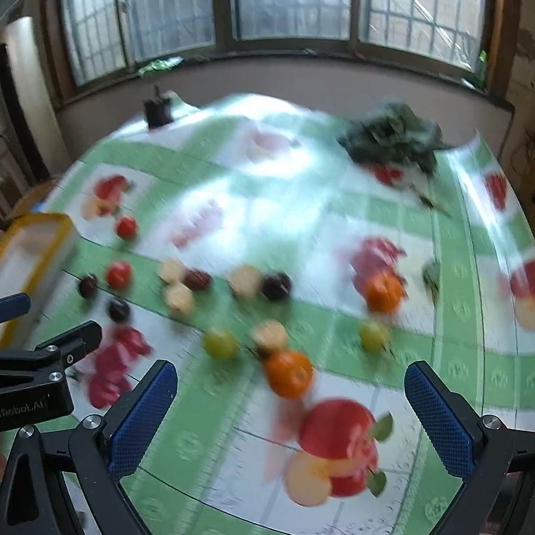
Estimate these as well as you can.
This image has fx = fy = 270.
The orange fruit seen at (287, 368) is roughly three centimetres across.
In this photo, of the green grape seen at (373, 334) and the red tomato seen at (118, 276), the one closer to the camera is the green grape.
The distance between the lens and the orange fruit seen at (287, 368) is nineteen centimetres.
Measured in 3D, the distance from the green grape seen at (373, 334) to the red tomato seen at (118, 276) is twenty-five centimetres.
